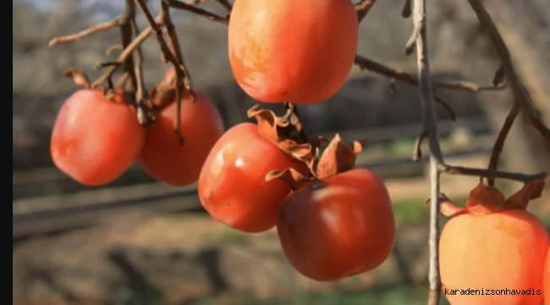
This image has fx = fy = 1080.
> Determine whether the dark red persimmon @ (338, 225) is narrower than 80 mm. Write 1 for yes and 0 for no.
1
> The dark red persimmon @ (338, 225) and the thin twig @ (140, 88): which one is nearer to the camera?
the dark red persimmon
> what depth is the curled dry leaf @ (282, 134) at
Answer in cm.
63.9 cm
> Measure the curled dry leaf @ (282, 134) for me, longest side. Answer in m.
0.048 m
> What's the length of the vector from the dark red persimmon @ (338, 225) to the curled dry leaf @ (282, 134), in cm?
7.6 cm
